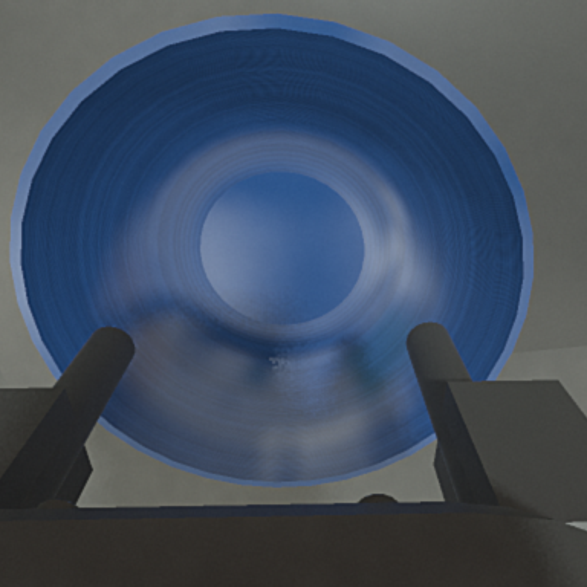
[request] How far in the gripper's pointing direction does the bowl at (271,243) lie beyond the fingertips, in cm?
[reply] 7.3 cm ahead.
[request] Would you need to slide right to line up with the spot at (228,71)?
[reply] no
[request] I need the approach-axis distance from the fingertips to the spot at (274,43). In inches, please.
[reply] Something like 1.4 in.
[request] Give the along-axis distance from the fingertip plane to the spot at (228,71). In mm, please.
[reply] It's 46 mm.
